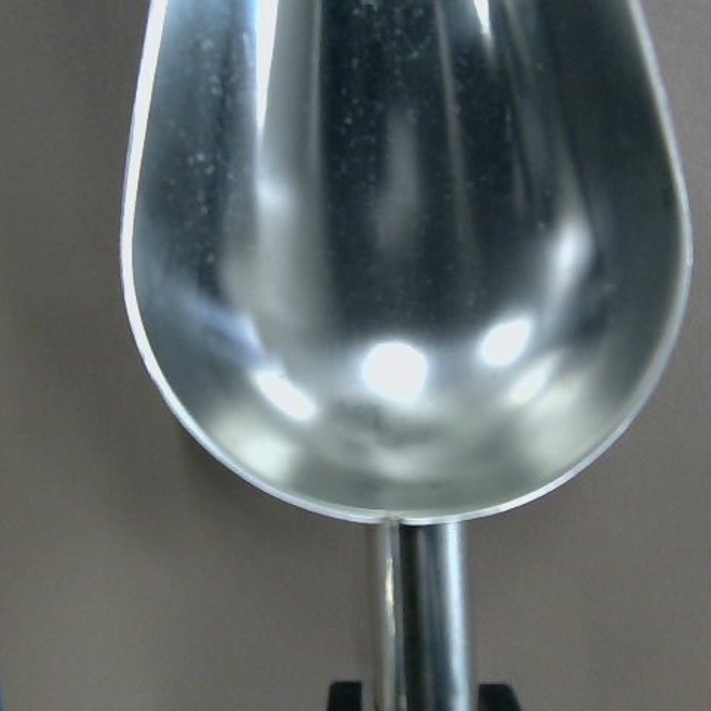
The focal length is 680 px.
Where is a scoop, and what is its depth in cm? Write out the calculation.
Location: (406, 243)
Edges: (141, 355), (667, 355)
Apparent span = 667 - 141 = 526 px
True span ≈ 11.3 cm
Distance = focal length · true span / apparent span = 680 · 11.3 / 526 = 14.6 cm
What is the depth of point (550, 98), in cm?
15.1
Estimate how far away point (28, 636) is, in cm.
17.3
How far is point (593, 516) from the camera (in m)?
0.169
